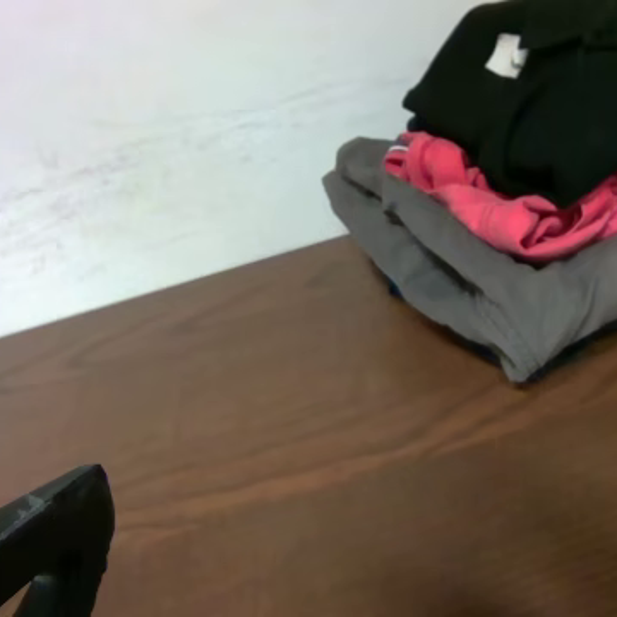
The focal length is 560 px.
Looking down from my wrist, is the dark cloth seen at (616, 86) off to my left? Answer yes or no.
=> no
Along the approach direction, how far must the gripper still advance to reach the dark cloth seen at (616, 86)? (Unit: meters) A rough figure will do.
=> 0.28 m
